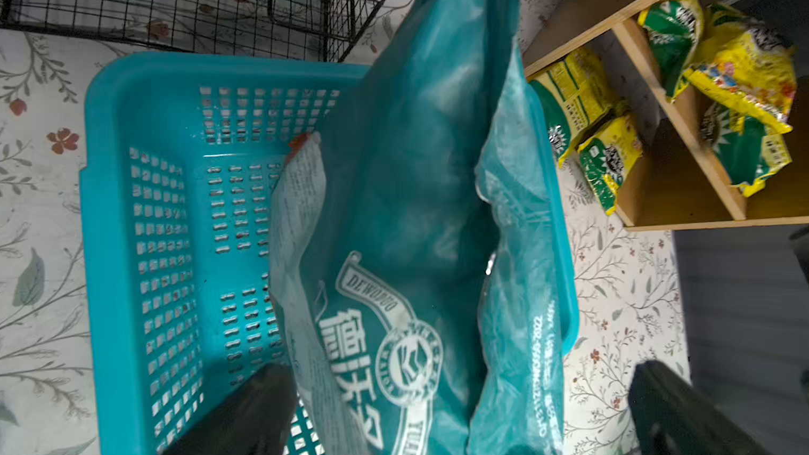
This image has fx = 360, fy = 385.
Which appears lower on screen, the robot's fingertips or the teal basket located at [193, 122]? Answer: the robot's fingertips
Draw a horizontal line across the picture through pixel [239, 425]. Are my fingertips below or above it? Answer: above
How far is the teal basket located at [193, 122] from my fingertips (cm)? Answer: ~27.1 cm
